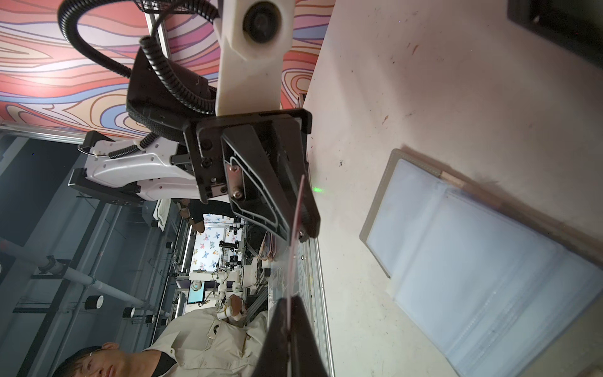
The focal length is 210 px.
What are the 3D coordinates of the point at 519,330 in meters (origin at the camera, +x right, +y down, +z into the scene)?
(0.115, 0.067, 0.106)

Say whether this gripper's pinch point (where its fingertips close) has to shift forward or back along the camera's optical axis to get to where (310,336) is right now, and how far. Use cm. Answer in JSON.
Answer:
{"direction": "back", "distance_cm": 2.5}

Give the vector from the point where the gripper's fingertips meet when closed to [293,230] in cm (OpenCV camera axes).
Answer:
(0.3, -3.0, 1.7)

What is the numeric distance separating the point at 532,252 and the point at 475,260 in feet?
0.088

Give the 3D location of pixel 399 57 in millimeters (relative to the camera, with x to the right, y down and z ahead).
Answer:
(115, -128, 222)

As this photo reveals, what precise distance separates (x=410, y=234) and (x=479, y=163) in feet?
0.227

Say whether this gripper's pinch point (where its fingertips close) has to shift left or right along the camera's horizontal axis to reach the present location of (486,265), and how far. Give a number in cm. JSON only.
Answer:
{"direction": "right", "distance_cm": 11.3}

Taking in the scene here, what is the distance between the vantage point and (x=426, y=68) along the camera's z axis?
0.186 m

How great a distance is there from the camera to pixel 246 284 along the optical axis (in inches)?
42.67

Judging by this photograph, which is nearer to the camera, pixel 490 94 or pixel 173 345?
pixel 490 94

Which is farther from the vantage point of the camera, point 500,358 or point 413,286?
point 413,286

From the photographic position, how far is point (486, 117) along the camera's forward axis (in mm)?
137

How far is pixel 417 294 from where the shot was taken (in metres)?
0.164

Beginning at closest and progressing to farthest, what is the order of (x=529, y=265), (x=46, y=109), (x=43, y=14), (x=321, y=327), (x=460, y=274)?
1. (x=529, y=265)
2. (x=460, y=274)
3. (x=321, y=327)
4. (x=43, y=14)
5. (x=46, y=109)

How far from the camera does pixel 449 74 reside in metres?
0.165

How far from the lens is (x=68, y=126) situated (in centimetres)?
70.9

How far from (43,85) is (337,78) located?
2.695ft

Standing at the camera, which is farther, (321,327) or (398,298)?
(321,327)

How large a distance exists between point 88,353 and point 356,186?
3.478 feet

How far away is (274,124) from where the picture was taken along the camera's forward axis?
14.9cm

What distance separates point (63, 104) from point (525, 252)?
3.311ft

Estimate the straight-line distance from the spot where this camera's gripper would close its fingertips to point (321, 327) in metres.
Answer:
0.312

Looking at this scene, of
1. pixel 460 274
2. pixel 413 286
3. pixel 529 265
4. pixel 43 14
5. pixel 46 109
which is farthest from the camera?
pixel 46 109

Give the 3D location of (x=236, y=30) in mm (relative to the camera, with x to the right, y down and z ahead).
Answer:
(-28, -77, 110)

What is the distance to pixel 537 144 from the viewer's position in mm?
112

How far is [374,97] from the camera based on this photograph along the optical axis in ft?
0.859

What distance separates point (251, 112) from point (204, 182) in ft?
0.214
